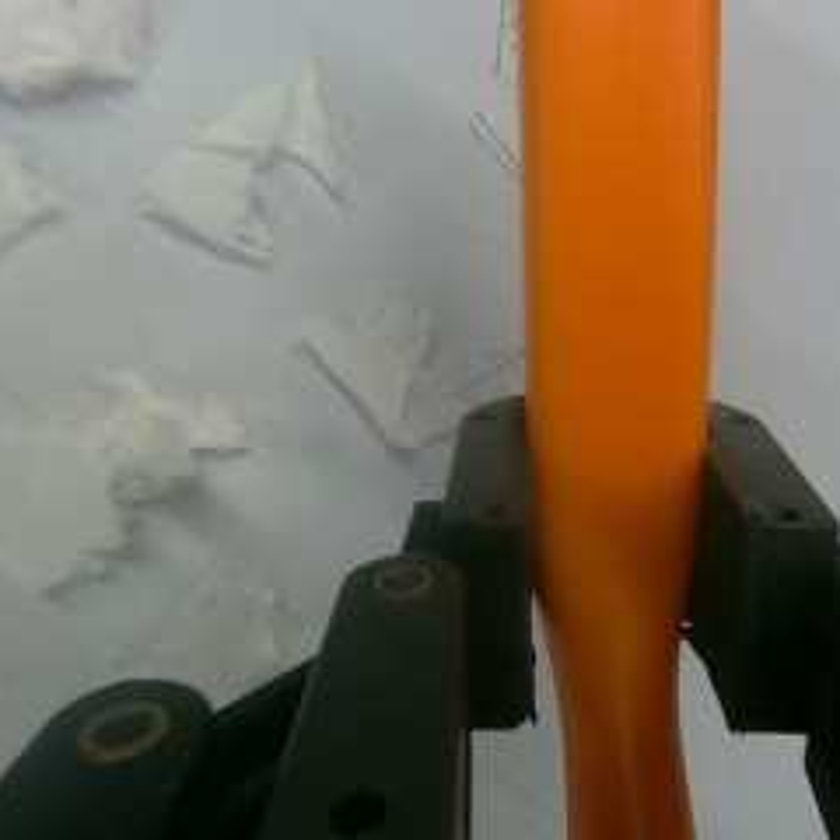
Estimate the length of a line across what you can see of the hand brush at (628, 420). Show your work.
Actual size ≈ 2.1 cm
Opposite edges: (526, 420), (705, 420)
Size in pixels = 705 - 526 = 179 px
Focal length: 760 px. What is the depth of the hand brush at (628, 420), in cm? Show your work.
Distance = focal length · actual size / size in pixels = 760 · 2.1 / 179 = 8.9 cm
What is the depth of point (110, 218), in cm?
20.3
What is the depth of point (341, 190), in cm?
20.9
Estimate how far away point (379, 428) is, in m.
0.197
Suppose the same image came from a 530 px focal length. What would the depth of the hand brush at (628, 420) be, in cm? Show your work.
Distance = focal length · actual size / size in pixels = 530 · 2.1 / 179 = 6.2 cm
